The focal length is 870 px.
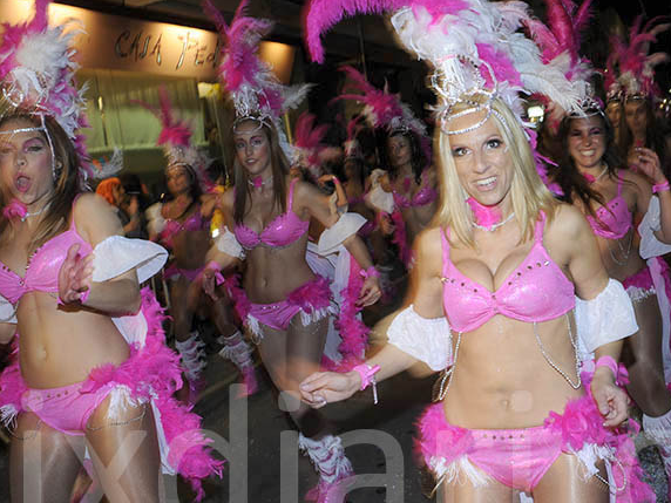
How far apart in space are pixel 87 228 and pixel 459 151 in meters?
1.41

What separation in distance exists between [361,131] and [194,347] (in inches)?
374

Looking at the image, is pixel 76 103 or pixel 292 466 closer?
pixel 76 103

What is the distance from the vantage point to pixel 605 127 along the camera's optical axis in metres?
4.44

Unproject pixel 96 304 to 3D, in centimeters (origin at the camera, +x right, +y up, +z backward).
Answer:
(-82, -18, -304)

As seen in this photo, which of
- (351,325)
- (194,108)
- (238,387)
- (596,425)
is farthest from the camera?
(194,108)

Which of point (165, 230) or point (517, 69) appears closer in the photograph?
point (517, 69)

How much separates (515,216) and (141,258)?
1354mm

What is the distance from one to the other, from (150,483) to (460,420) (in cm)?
121

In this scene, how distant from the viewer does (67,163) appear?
11.1ft

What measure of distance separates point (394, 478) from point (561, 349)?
2712 millimetres

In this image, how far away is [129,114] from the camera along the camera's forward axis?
44.2ft

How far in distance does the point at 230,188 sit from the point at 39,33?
1.97m

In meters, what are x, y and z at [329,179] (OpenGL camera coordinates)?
(-0.07, 0.85, -10.42)

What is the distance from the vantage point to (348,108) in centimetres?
2222

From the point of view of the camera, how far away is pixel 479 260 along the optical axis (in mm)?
2693

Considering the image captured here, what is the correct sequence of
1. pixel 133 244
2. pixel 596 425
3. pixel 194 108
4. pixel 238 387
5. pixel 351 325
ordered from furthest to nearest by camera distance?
1. pixel 194 108
2. pixel 238 387
3. pixel 351 325
4. pixel 133 244
5. pixel 596 425

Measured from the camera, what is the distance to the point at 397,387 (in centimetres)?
706

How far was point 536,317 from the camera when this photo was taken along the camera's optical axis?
257 cm

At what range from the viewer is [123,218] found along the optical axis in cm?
826

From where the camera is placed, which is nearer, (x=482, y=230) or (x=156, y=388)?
(x=482, y=230)

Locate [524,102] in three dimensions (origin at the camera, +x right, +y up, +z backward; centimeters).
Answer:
(63, 50, -287)

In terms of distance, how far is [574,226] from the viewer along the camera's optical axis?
8.71ft
